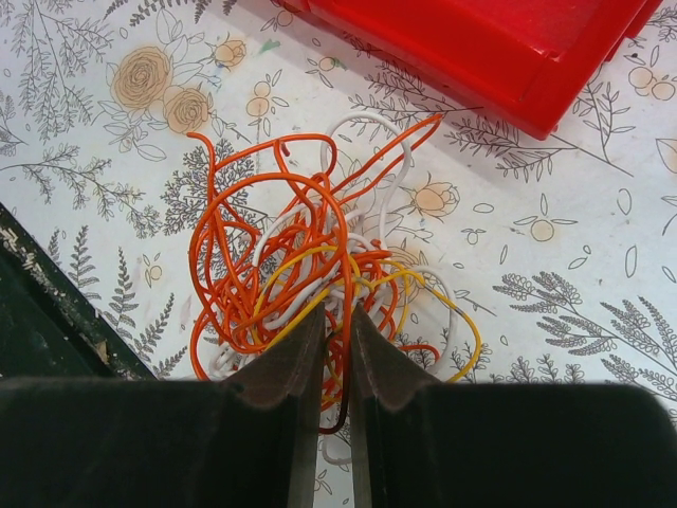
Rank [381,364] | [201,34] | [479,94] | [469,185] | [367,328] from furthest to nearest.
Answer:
[201,34] > [469,185] > [479,94] > [367,328] > [381,364]

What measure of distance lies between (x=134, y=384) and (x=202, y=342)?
18.0cm

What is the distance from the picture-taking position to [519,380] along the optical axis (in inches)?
6.57

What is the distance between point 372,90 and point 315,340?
0.465ft

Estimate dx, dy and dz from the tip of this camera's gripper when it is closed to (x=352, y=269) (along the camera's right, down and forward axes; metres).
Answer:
(0.006, -0.015, 0.000)

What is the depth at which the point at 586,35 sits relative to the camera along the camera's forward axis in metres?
0.130

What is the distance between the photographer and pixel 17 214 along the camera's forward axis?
0.247 m

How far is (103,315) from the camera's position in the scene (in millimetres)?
221

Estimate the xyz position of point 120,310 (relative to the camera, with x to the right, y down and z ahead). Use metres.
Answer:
(-0.116, 0.028, 0.219)

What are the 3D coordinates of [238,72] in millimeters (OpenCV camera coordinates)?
(-54, -101, 224)

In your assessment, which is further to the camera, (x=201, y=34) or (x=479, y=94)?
(x=201, y=34)

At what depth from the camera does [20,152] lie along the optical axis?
0.835 ft

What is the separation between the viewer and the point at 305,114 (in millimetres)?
210

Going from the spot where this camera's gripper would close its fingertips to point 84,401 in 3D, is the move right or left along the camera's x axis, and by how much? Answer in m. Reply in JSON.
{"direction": "left", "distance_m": 0.019}

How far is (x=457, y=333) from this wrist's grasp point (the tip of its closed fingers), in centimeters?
5.9

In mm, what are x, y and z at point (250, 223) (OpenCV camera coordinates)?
(-44, -17, 207)

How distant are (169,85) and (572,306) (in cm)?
23.4

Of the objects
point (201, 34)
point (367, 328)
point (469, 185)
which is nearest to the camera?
point (367, 328)

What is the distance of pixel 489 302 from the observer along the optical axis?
0.175m

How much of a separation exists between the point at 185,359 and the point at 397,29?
0.583ft

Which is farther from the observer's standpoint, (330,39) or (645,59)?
(330,39)

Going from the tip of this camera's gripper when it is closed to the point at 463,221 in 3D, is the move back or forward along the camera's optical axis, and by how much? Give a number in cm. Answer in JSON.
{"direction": "forward", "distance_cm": 3.3}

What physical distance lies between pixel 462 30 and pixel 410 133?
50 mm

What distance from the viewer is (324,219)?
6.66 inches

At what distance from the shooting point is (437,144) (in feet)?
0.625

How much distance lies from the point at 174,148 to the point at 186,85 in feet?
0.123
